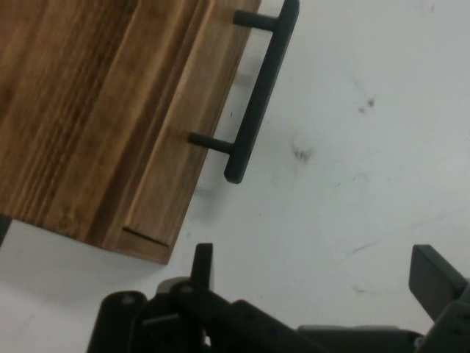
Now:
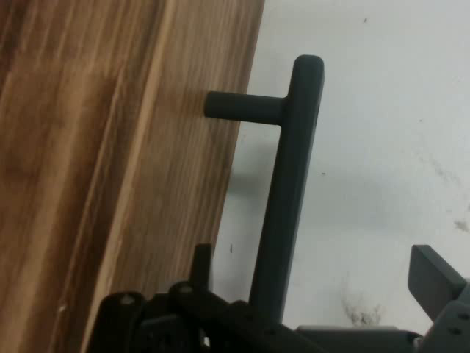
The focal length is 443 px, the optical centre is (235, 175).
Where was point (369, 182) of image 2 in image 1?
[316, 86]
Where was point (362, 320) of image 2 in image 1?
[301, 154]
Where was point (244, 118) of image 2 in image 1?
[254, 26]
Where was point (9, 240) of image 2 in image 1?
[149, 42]
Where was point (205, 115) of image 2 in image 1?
[233, 22]
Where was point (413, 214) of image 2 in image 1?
[337, 104]
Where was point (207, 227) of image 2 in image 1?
[221, 94]
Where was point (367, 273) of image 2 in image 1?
[307, 133]
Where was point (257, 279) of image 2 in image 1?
[251, 102]
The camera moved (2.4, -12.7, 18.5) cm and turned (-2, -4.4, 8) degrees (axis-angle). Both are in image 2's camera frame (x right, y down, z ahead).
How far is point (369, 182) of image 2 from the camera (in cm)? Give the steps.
Same point in image 1: (316, 86)
Lens distortion: small
Corrected for the turn = (316, 86) rotated by (2, 4.4, -8) degrees = (338, 55)
Shift in y = 55 − 182 = -127 px
Pixels from centre = 55 − 175 = -120 px
Depth = (focal length × move down − pixels from centre × move ahead) / shift = (443 × (-12.7) − (-120) × 18.5) / (-127) = (-5626.1 − (-2220)) / (-127) = -3406.1 / (-127) = 26.8 cm
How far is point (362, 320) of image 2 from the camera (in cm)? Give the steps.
Same point in image 1: (301, 154)
Lens distortion: small
Corrected for the turn = (301, 154) rotated by (2, 4.4, -8) degrees = (332, 127)
Shift in y = 127 − 320 = -193 px
Pixels from centre = 127 − 175 = -48 px
Depth = (focal length × move down − pixels from centre × move ahead) / shift = (443 × (-12.7) − (-48) × 18.5) / (-193) = (-5626.1 − (-888)) / (-193) = -4738.1 / (-193) = 24.5 cm
